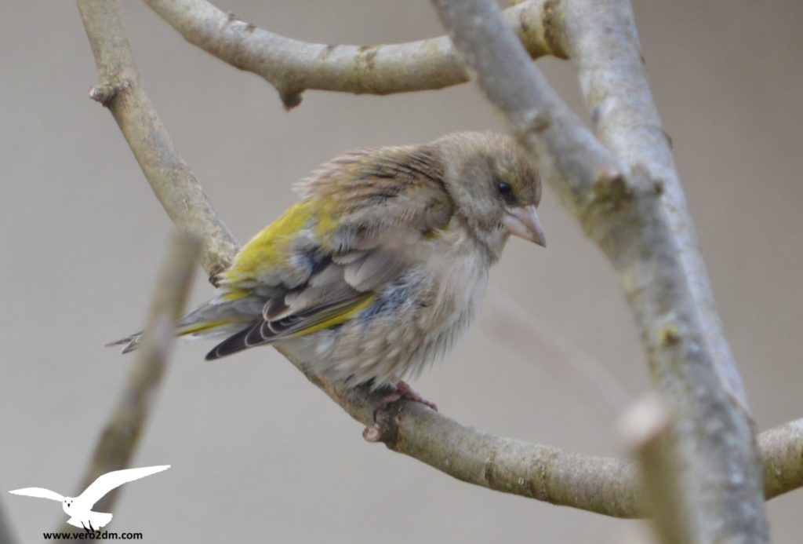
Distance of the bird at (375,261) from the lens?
roughly 43.4 cm
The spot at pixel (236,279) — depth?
roughly 43.5 cm
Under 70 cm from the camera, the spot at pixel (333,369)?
yes
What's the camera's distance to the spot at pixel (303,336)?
roughly 43.0 cm
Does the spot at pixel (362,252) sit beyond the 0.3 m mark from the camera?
yes
